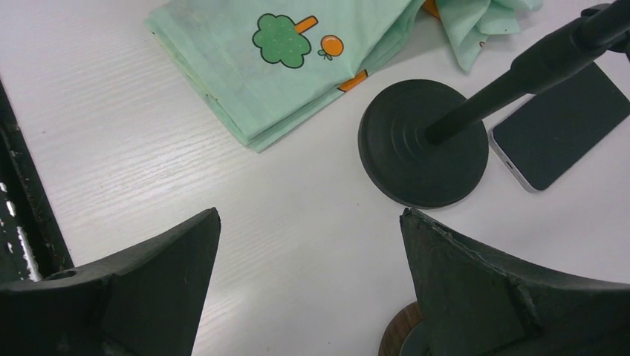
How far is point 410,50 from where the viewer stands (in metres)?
0.296

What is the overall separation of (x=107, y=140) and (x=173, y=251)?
0.187 metres

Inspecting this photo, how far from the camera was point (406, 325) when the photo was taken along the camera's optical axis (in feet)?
0.775

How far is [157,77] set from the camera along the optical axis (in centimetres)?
25.6

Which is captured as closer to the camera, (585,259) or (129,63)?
(129,63)

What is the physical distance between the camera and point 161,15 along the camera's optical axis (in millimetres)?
256

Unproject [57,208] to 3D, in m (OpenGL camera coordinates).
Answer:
(-0.182, -0.021, -0.226)

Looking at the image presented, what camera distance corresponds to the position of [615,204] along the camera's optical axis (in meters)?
0.295

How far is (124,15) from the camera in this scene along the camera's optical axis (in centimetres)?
26.2

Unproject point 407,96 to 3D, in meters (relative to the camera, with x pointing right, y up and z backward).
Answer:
(0.079, 0.070, -0.270)

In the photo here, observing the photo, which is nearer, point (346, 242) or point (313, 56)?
point (346, 242)

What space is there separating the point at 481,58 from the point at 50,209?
0.383 meters

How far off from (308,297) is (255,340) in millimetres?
48

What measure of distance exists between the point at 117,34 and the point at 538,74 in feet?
0.967

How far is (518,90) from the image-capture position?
0.166 metres

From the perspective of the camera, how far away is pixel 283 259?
0.241 m

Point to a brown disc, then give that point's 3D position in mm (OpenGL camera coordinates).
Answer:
[397,334], at (62, -114, -234)

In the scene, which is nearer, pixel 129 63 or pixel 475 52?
pixel 129 63
